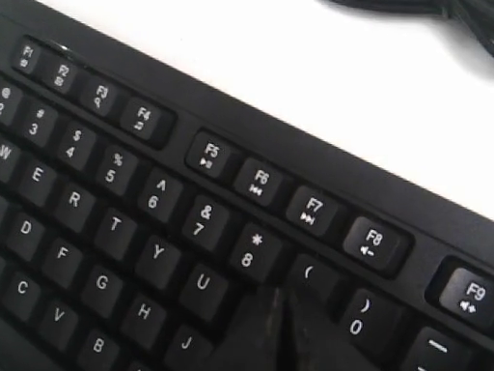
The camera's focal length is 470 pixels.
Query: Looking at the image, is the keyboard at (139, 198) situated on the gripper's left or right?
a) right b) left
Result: b
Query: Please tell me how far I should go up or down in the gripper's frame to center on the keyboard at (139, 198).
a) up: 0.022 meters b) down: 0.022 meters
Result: a
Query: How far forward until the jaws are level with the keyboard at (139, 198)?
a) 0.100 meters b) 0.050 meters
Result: b
